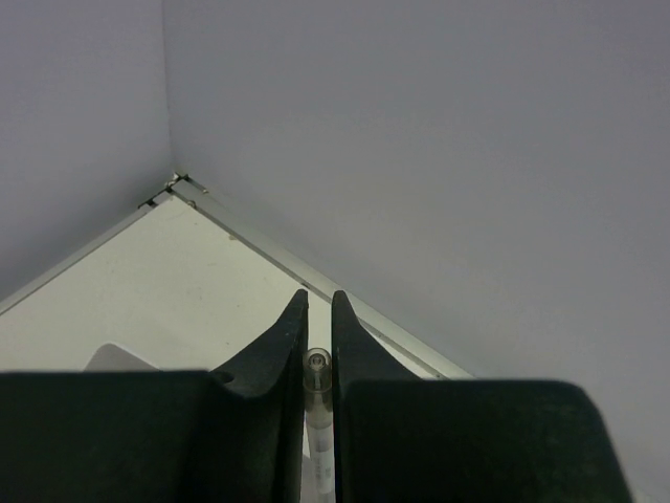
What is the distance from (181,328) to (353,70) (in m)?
0.280

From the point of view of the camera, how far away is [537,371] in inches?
15.56

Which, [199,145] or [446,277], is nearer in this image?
[446,277]

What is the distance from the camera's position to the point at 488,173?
0.295 meters

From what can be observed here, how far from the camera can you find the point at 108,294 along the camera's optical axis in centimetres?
39.4

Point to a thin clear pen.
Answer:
[317,390]

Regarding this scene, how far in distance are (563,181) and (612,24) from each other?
0.094 meters

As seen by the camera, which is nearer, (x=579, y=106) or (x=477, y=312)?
(x=579, y=106)

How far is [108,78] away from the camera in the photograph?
1.196 feet

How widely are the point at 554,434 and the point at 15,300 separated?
472 mm

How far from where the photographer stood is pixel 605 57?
218 millimetres

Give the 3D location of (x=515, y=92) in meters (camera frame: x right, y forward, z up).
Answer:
(0.108, 0.252, 0.101)

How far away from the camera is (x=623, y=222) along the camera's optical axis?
26.7 cm

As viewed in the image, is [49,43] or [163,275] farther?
[163,275]

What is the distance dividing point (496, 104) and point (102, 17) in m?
0.317

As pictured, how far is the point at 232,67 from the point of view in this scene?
358 millimetres

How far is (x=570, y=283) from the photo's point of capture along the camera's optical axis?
31.6 centimetres

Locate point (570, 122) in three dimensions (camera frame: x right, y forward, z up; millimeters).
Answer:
(139, 246, 81)
